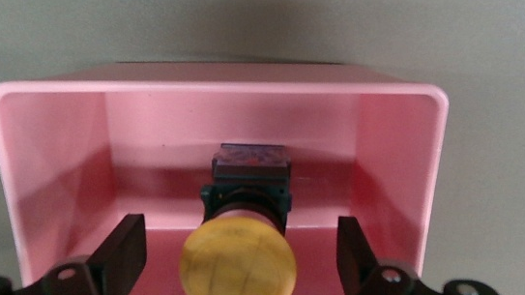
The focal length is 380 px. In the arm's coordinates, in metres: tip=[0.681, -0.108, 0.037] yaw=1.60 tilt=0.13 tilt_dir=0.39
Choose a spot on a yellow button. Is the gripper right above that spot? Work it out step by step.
Yellow button: pixel (238, 271)
Where the gripper would land: (244, 229)
Error right in the picture ≈ -0.002 m
Error up in the picture ≈ 0.013 m (as if seen from straight overhead; perspective puts the point's pixel below the landing spot)
Picture right, in the arm's axes = (cos(yaw), sin(yaw)) = (cos(1.60), sin(1.60)) = (-0.029, 1.000)
Picture up, in the arm's axes = (-sin(yaw), cos(yaw)) = (-1.000, -0.029)
Move = error right × picture right + error up × picture up = -0.002 × (-0.029, 1.000) + 0.013 × (-1.000, -0.029) = (-0.013, -0.002) m
Target = tip + move = (0.681, -0.108) + (-0.013, -0.002) = (0.668, -0.110) m
Length of the move = √((-0.013)² + (-0.002)²) = 0.013 m
Lined up (within 0.02 m)? 0.013 < 0.02, so yes
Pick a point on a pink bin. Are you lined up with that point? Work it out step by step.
Pink bin: pixel (44, 149)
Where the gripper would land: (244, 229)
Error right in the picture ≈ -0.070 m
Error up in the picture ≈ 0.046 m
Picture right, in the arm's axes = (cos(yaw), sin(yaw)) = (cos(1.60), sin(1.60)) = (-0.029, 1.000)
Picture up, in the arm's axes = (-sin(yaw), cos(yaw)) = (-1.000, -0.029)
Move = error right × picture right + error up × picture up = -0.070 × (-0.029, 1.000) + 0.046 × (-1.000, -0.029) = (-0.044, -0.071) m
Target = tip + move = (0.681, -0.108) + (-0.044, -0.071) = (0.637, -0.179) m
Length of the move = √((-0.044)² + (-0.071)²) = 0.084 m
Lined up (within 0.02 m)? 0.084 ≥ 0.02, so no
